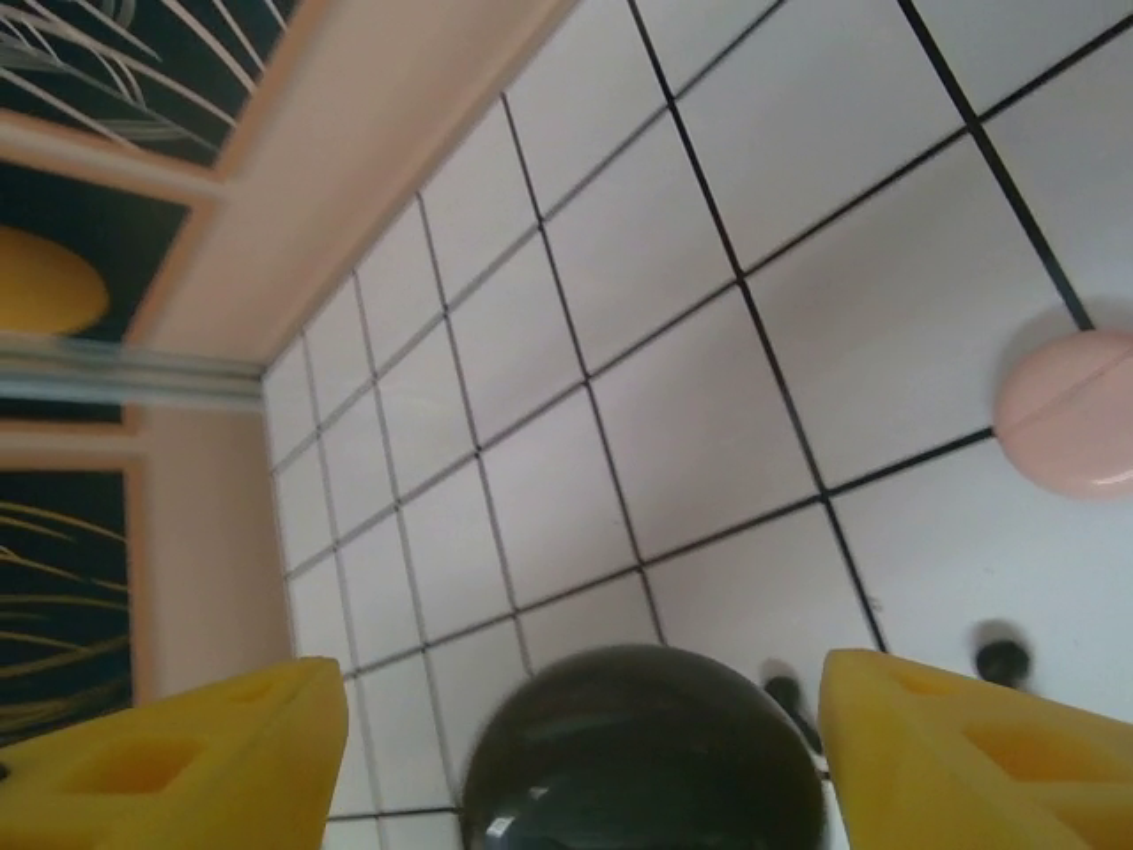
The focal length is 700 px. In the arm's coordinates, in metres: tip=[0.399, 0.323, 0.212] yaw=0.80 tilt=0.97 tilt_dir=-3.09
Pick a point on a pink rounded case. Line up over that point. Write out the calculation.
Pink rounded case: at (1068, 411)
Where the gripper would land: (581, 690)
Gap right in the image ≈ 0.022 m
Gap up in the image ≈ 0.051 m
Image right, in the arm's axes = (cos(yaw), sin(yaw)) = (cos(0.80), sin(0.80)) = (0.697, 0.717)
Image up, in the arm's axes = (-sin(yaw), cos(yaw)) = (-0.717, 0.697)
Move = gap right * image right + gap up * image up = 0.022 * (0.697, 0.717) + 0.051 * (-0.717, 0.697) = (-0.021, 0.051) m
New position = tip + move = (0.399, 0.323) + (-0.021, 0.051) = (0.378, 0.374) m
Length of the move = sqrt((-0.021)^2 + 0.051^2) = 0.055 m
Lined up to begin with (within 0.02 m)? 0.055 >= 0.02, so no
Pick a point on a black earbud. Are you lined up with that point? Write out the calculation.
Black earbud: at (1001, 659)
Where the gripper would land: (581, 690)
Gap right in the image ≈ -0.007 m, ignoring height (the point only appears right of the landing spot because of the viewpoint)
Gap up in the image ≈ -0.025 m, ignoring height (the point only appears above the landing spot because of the viewpoint)
Image right, in the arm's axes = (cos(yaw), sin(yaw)) = (cos(0.80), sin(0.80)) = (0.697, 0.717)
Image up, in the arm's axes = (-sin(yaw), cos(yaw)) = (-0.717, 0.697)
Move = gap right * image right + gap up * image up = -0.007 * (0.697, 0.717) + (-0.025) * (-0.717, 0.697) = (0.013, -0.022) m
New position = tip + move = (0.399, 0.323) + (0.013, -0.022) = (0.412, 0.301) m
Length of the move = sqrt(0.013^2 + (-0.022)^2) = 0.026 m
Lined up (within 0.02 m)? 0.026 >= 0.02, so no
